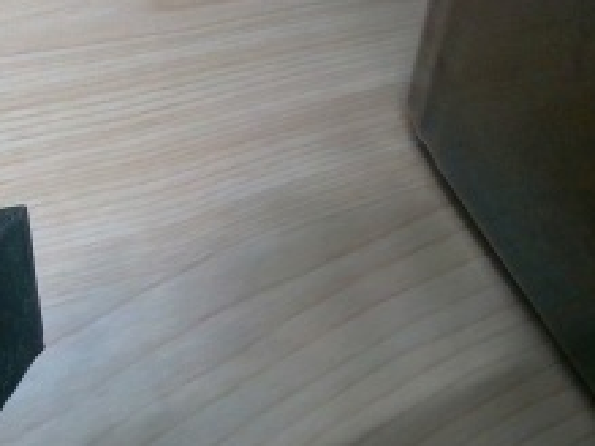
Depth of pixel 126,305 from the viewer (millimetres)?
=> 135 mm.
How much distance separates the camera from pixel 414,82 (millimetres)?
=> 159 mm.
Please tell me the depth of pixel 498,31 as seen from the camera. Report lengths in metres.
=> 0.104 m.
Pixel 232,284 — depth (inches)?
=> 5.5 in.
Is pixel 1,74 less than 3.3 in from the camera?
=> No.
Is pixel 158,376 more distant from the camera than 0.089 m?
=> Yes.
